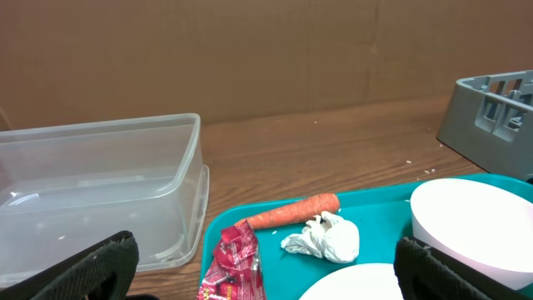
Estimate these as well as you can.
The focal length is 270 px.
**Question:** Scanning the photo from its left edge to its right, does the centre come after or before the white plate at [365, 282]?
**Answer:** before

**Question:** Is the strip of image to the left of the white bowl at [472, 219] wider than the strip to its right?
**Answer:** yes

**Question:** To get the white bowl at [472, 219] more centred, should the arm rotate the camera a bit left?
**Answer:** no

**Question:** Starting from the middle of the photo, should the arm slide right or left to touch the white plate at [365, 282]?
**Answer:** right

